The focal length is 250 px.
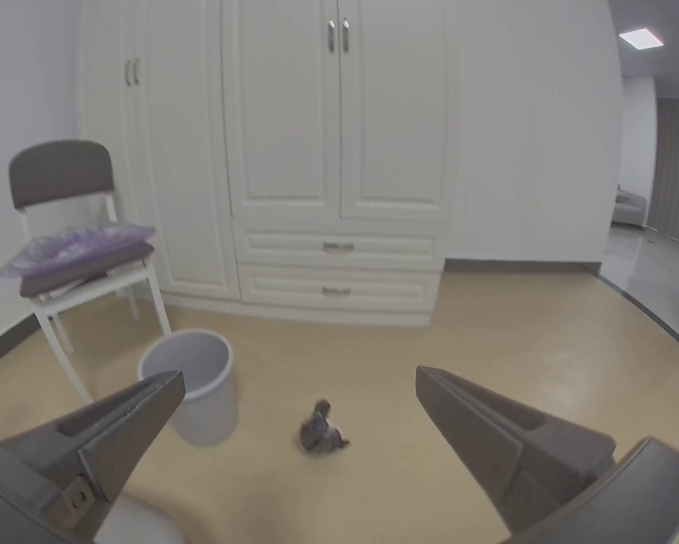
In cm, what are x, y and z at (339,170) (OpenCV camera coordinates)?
(0.7, -33.0, 79.4)

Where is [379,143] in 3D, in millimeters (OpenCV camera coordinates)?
(139, -405, 756)

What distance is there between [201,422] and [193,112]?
951mm

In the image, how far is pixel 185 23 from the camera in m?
0.529

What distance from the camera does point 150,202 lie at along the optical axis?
0.829 metres

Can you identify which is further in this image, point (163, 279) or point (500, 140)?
point (500, 140)

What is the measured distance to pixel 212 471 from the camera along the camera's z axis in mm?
475

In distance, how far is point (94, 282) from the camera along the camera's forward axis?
0.465 metres

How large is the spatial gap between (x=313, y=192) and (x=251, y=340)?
0.603m

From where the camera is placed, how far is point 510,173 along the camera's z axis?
4.283 ft

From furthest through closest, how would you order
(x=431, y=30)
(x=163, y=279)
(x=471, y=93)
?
(x=471, y=93)
(x=163, y=279)
(x=431, y=30)

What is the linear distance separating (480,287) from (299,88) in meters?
1.360

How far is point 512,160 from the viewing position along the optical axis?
1.271m

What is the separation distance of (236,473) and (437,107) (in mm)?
1162

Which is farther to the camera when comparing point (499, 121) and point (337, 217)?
point (499, 121)

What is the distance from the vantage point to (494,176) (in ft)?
4.328

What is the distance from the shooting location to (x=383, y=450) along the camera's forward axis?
58.6 cm

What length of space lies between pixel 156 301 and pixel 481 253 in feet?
5.644

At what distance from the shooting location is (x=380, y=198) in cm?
83.6

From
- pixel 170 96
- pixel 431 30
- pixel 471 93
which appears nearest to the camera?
pixel 431 30

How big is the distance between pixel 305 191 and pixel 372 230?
26.6 centimetres

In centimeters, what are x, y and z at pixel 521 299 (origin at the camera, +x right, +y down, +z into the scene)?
(102.1, 16.7, 128.7)

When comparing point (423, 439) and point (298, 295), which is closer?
point (423, 439)
